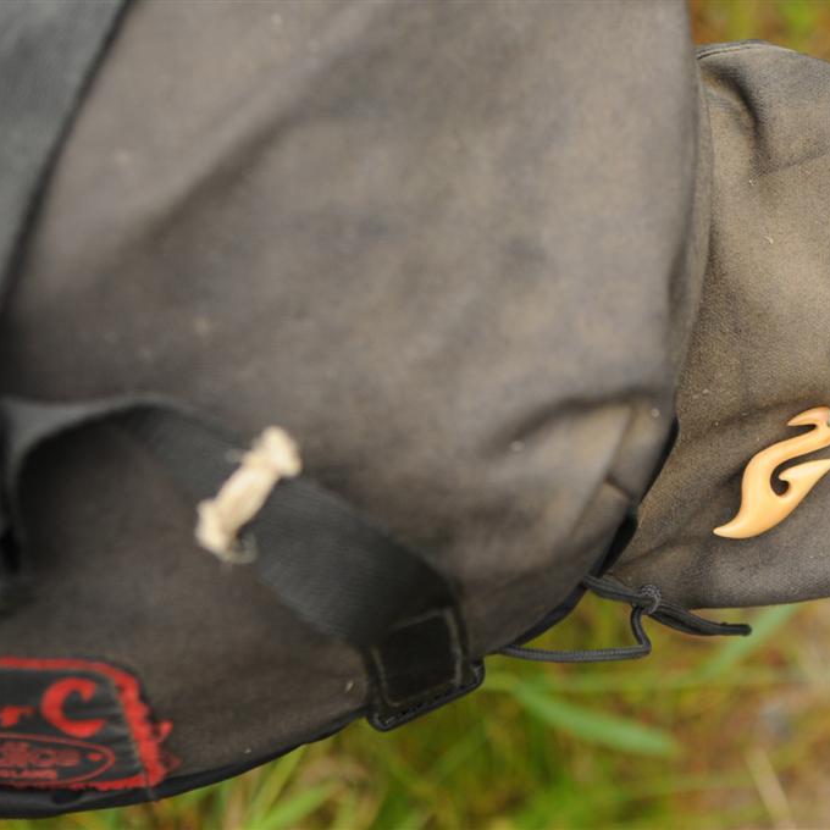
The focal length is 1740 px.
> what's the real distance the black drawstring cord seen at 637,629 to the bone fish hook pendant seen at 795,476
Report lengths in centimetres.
7.3
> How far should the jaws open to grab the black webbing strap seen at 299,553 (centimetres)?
2.9
